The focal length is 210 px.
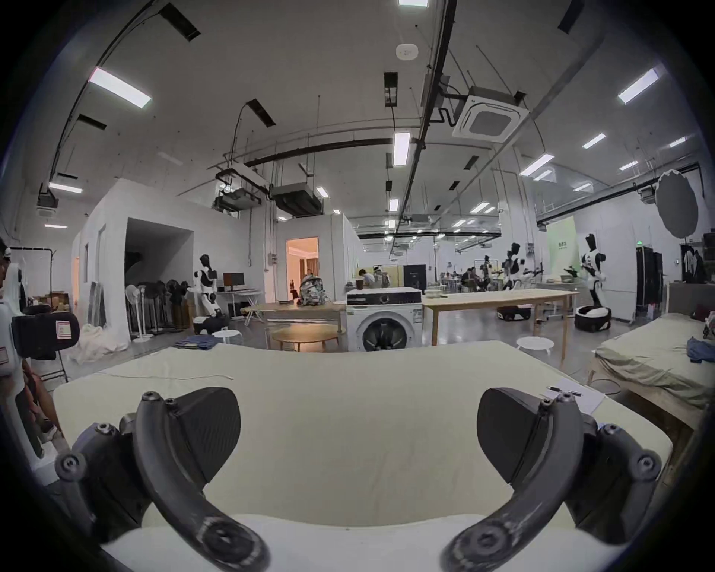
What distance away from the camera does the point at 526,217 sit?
5.04 meters

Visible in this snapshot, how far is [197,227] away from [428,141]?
23.659ft

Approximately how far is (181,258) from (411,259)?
7.95 metres

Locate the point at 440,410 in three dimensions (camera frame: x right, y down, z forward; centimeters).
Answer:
(24.3, 36.6, 52.3)

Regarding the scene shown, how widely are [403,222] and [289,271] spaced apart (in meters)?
4.97

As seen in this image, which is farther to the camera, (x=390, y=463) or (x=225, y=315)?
(x=225, y=315)

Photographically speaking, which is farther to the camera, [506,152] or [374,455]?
[506,152]

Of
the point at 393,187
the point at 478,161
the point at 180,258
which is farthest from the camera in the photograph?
the point at 393,187

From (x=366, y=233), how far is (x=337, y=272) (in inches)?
116.04

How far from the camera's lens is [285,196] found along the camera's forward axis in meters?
5.29

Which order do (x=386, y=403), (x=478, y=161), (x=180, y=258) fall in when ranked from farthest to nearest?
(x=478, y=161) → (x=180, y=258) → (x=386, y=403)

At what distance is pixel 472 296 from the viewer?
1.85m

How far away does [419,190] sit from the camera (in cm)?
848.6

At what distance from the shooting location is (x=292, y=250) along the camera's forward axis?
7.04 metres

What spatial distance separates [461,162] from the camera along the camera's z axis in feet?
21.56

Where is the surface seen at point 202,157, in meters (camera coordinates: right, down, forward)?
(-5.081, -4.213, 4.867)

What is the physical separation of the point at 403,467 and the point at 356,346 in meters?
1.32

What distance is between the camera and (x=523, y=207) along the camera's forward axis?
5050 millimetres

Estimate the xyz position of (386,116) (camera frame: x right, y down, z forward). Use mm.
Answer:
(777, -4527, 4437)

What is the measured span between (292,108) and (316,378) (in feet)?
19.49

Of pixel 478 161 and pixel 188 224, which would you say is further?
pixel 478 161

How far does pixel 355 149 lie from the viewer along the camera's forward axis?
614.8 cm

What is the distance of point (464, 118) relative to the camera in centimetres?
225.4
